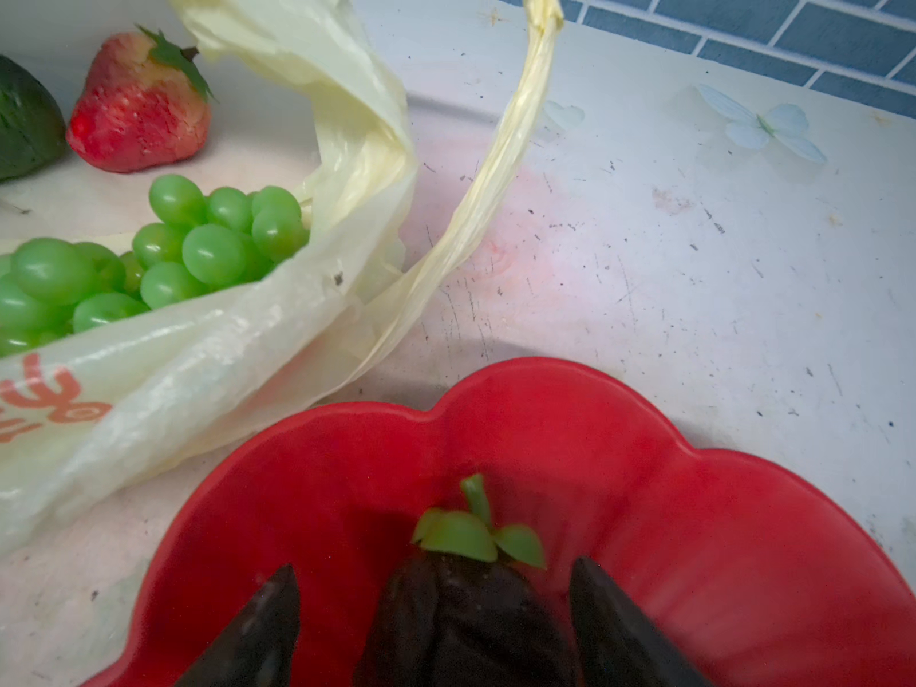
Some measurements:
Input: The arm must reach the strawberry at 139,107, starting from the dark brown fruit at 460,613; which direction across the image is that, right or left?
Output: Left
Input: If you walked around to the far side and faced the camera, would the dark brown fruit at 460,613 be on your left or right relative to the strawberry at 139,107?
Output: Left
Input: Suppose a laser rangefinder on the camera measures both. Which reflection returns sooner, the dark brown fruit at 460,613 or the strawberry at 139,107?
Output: The dark brown fruit
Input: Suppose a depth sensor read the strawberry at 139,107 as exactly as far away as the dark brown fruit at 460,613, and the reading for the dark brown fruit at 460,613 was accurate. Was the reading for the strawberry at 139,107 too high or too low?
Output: Too low
